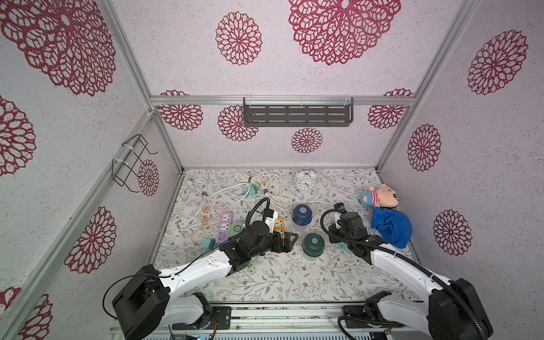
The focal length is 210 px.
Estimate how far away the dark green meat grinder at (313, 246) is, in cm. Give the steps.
Real size ≈ 8.7 cm
Opposite edges: (302, 246), (324, 246)
Size in pixels = 324 - 302 = 22 px
Depth = focal length × real size / size in pixels = 210 × 8.7 / 22 = 83.0 cm
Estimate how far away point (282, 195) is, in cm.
111.6
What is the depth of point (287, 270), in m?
0.87
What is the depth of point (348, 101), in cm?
93.7
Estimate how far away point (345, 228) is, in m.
0.69
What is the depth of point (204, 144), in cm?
114.8
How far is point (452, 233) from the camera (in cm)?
79.3
